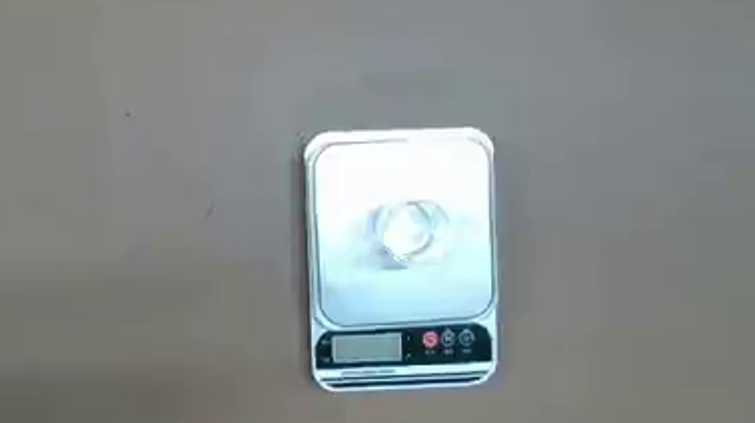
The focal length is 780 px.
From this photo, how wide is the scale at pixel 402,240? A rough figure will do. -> Approximately 14 cm
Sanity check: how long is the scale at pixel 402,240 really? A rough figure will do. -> Approximately 20 cm
